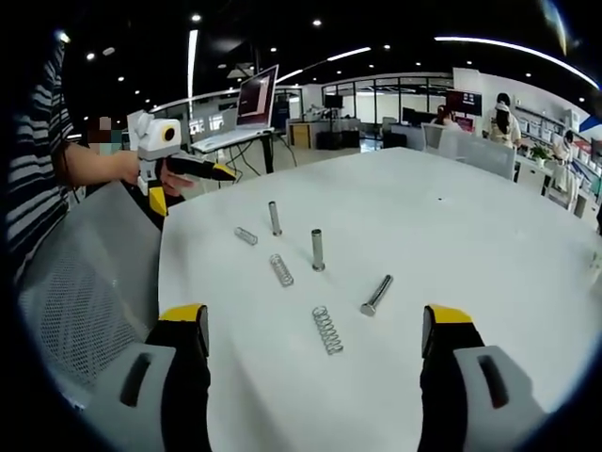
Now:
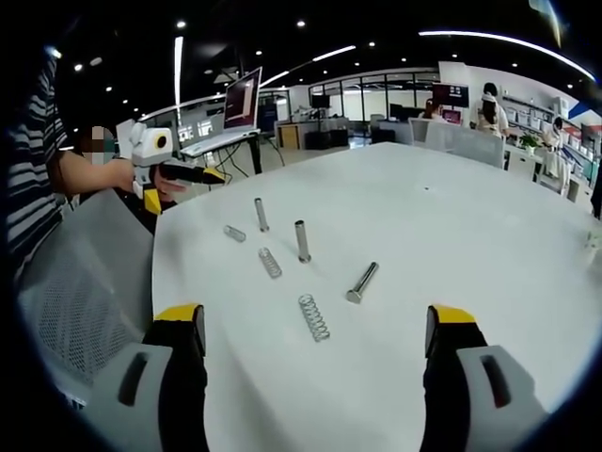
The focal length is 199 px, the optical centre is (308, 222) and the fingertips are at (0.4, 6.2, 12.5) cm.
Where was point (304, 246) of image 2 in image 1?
[319, 254]
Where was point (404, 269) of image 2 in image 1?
[418, 283]
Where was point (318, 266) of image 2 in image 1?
[331, 275]
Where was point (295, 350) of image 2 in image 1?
[305, 361]
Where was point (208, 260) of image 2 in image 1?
[216, 262]
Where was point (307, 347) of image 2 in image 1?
[318, 360]
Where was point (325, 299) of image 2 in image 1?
[339, 311]
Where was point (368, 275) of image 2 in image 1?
[383, 288]
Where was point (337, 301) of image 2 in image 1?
[351, 314]
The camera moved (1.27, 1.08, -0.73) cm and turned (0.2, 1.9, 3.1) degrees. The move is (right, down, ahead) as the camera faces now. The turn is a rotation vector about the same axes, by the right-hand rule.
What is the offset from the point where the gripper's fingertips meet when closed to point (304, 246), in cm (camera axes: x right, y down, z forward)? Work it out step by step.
Same point in image 1: (319, 254)
Lens distortion: small
With the camera's turn undone = (319, 254) rotated by (-0.2, -1.9, -3.1) degrees = (314, 254)
Disparity in x = 314 - 304 = 10 px
Pixels from centre = 314 - 308 = 6 px
Depth = (focal length * move right - pixels from centre * move ahead) / disparity = (199 * 1.27 - 6 * (-0.73)) / 10 = (252.73 - (-4.38)) / 10 = 257.11 / 10 = 25.7 cm
Right of the camera = (x - centre x) * depth / focal length = (304 - 308) * 25.7 / 199 = -0.5 cm
Down from the camera = (y - centre y) * depth / focal length = (246 - 222) * 25.7 / 199 = 3.1 cm
From the fingertips = (right, down, depth) - fingertips = (-0.5, 3.1, 25.7) - (0.4, 6.2, 12.5) = (-0.9, -3.1, 13.2) cm
Would closing now pinch that exact spot? no
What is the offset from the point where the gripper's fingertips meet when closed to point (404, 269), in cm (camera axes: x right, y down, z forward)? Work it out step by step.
Same point in image 1: (418, 283)
Lens distortion: too large to triangulate
Depth: about 22.4 cm
Right of the camera: about 12.1 cm
Down from the camera: about 5.9 cm
From the fingertips = (right, down, depth) - fingertips = (12.1, 5.9, 22.4) - (0.4, 6.2, 12.5) = (11.7, -0.3, 9.9) cm
Would closing now pinch that exact spot? no
